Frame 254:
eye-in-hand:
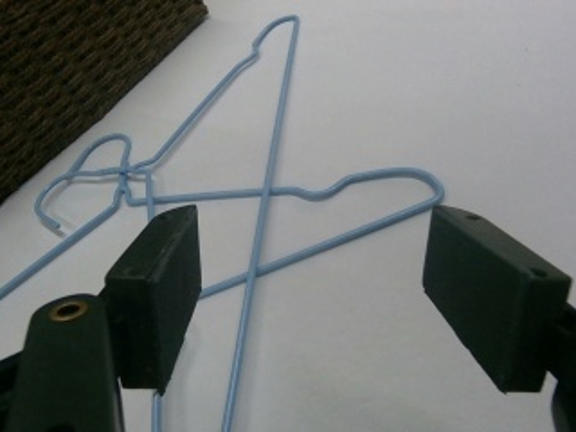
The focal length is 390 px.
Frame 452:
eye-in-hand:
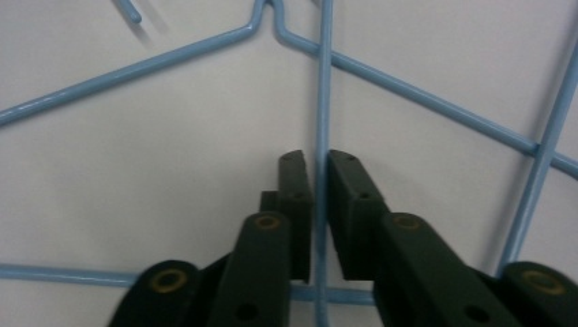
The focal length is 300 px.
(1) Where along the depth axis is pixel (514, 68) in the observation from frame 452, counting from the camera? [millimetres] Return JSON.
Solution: {"estimate_mm": 119}
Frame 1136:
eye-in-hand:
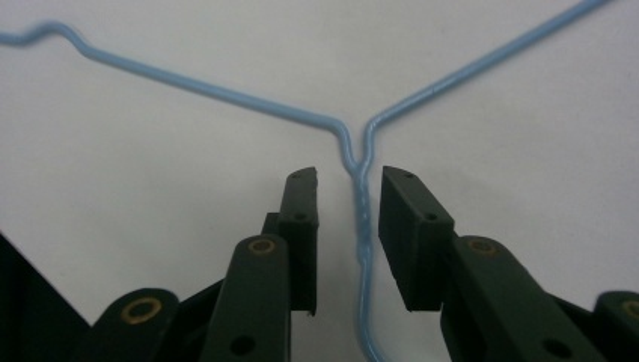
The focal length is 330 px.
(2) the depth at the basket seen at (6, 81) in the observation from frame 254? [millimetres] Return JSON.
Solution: {"estimate_mm": 307}
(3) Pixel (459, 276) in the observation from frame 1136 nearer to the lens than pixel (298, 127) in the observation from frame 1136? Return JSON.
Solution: {"estimate": true}
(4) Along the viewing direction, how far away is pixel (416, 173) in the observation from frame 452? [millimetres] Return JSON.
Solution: {"estimate_mm": 112}
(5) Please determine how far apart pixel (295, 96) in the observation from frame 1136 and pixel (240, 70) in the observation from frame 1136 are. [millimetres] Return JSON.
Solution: {"estimate_mm": 30}
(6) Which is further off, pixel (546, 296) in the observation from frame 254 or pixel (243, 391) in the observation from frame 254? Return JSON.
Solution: {"estimate": "pixel (243, 391) in the observation from frame 254"}
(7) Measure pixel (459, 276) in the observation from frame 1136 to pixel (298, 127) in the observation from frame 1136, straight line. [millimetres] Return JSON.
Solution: {"estimate_mm": 94}
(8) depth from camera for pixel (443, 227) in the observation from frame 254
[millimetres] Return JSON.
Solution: {"estimate_mm": 94}
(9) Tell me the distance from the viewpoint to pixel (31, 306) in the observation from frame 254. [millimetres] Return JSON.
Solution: {"estimate_mm": 253}
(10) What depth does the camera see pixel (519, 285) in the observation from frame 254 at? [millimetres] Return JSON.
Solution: {"estimate_mm": 70}
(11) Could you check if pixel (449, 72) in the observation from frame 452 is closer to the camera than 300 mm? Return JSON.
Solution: {"estimate": true}
